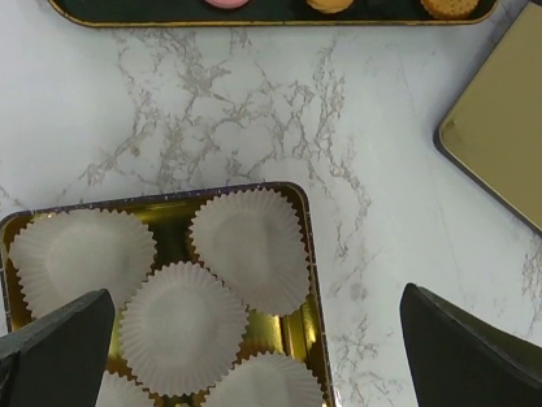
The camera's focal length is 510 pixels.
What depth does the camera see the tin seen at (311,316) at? about 30.7 centimeters
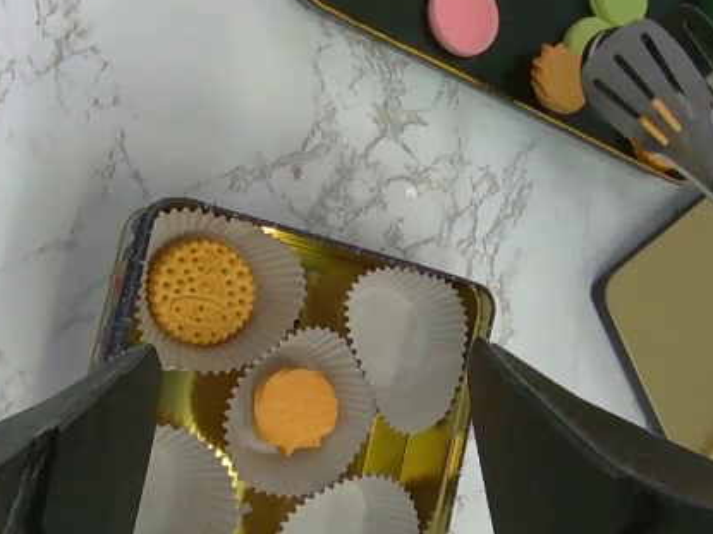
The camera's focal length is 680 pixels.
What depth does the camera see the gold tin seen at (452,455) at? about 32.8 centimeters
